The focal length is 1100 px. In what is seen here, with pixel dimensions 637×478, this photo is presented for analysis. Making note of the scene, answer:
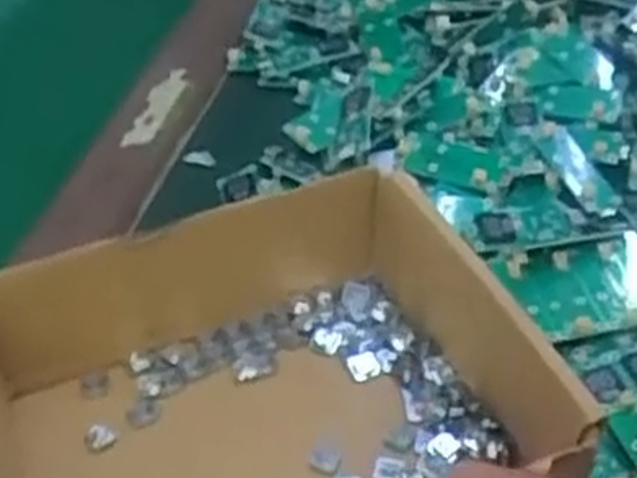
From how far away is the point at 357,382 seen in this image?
39.3cm

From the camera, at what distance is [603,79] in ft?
1.658

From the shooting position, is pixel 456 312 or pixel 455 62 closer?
pixel 456 312

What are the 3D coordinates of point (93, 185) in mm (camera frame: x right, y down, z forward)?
(-99, -24, 489)

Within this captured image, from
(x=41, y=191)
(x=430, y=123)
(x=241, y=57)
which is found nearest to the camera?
(x=430, y=123)

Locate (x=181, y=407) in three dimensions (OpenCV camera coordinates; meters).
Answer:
(-0.048, 0.059, 0.387)

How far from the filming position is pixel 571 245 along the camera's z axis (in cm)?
43.0

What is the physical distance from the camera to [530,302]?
16.24 inches

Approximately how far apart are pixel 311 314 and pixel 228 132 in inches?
5.15

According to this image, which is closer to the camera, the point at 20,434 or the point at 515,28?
the point at 20,434

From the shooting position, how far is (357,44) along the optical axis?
0.542 m

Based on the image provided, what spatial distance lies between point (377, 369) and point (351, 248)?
0.165ft

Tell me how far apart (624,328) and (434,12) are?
0.220m

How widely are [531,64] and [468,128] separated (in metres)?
0.048

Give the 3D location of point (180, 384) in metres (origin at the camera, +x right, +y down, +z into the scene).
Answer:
(-0.049, 0.052, 0.394)

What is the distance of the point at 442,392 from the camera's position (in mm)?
381

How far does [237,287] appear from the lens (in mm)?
415

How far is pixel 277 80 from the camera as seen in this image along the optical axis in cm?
53.8

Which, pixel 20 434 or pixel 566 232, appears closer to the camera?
pixel 20 434

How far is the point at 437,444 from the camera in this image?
0.367 meters

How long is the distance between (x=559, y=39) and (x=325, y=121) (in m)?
0.123

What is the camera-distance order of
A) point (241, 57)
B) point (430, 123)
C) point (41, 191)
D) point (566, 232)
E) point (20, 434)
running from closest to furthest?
point (20, 434), point (566, 232), point (430, 123), point (241, 57), point (41, 191)

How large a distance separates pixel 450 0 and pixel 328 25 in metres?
0.064
